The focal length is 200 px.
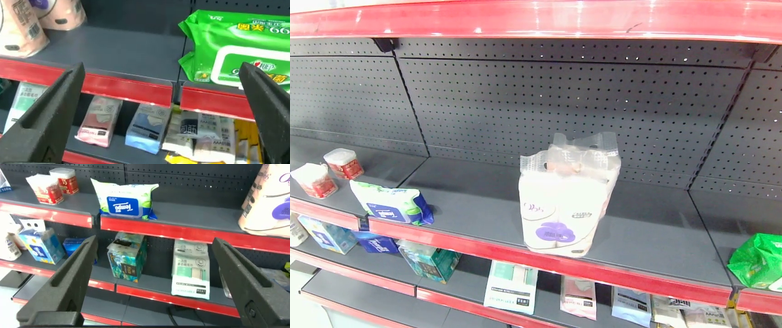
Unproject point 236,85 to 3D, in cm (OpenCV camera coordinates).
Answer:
(13.5, 0.6, 30.7)

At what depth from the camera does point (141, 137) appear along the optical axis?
69.0 centimetres

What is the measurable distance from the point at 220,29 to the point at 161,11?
296 mm

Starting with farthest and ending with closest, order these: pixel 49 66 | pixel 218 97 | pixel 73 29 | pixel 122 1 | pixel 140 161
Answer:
pixel 140 161
pixel 122 1
pixel 73 29
pixel 49 66
pixel 218 97

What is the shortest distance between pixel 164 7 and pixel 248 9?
0.691 feet

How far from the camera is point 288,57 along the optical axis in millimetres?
252

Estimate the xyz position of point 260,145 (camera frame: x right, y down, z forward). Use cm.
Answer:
(35.8, 19.5, 65.2)

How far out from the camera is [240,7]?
0.519m

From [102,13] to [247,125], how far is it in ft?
1.889

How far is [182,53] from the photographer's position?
0.403 metres

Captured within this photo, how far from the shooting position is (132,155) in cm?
69.4

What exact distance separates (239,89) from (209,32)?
10.9 cm

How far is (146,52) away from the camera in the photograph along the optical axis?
1.338ft

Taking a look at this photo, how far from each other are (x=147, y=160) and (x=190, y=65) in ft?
1.454

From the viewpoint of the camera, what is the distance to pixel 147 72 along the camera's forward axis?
362 millimetres

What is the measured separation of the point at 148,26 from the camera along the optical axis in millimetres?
479

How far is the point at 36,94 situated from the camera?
0.763 meters

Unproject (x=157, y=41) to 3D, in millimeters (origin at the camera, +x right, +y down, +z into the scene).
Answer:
(27, -85, 434)

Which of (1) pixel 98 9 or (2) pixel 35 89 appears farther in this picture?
(2) pixel 35 89

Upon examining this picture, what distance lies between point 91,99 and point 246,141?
0.588m

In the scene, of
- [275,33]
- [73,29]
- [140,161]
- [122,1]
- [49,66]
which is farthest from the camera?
[140,161]

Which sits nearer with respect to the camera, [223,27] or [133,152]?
[223,27]

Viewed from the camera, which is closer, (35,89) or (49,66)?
(49,66)
